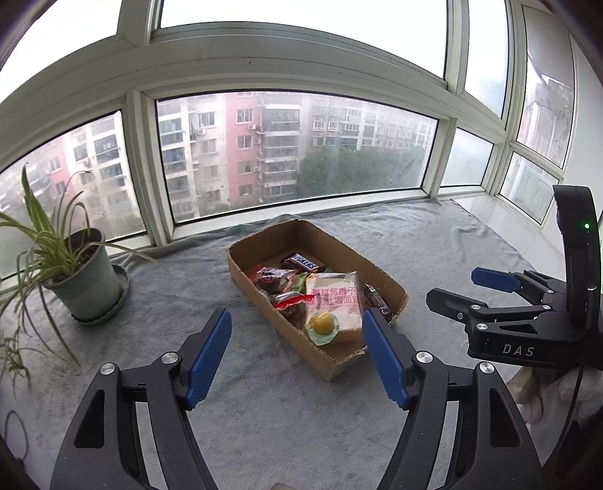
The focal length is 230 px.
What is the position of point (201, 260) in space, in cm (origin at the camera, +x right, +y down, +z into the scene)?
(-18.9, 2.0, 43.1)

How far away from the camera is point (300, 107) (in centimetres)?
44.3

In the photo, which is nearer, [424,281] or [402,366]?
[402,366]

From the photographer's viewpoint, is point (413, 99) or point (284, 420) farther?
point (413, 99)

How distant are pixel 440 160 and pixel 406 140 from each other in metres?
0.179

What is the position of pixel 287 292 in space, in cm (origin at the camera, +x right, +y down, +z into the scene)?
(-1.3, 5.7, 31.1)

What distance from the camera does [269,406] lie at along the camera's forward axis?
235mm

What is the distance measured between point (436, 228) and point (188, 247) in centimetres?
66.4

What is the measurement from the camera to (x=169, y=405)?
5.1 centimetres

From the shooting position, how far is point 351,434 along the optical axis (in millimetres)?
207

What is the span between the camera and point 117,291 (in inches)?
12.72

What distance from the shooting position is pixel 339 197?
643mm

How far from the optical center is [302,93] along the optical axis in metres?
0.419

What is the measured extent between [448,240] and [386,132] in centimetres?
35.5

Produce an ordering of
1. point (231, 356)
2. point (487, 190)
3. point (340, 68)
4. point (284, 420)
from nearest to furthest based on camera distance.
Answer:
point (284, 420)
point (231, 356)
point (340, 68)
point (487, 190)

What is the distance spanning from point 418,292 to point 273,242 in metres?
0.296

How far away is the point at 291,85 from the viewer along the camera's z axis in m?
0.377

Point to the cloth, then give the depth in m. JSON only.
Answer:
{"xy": [264, 396], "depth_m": 0.245}
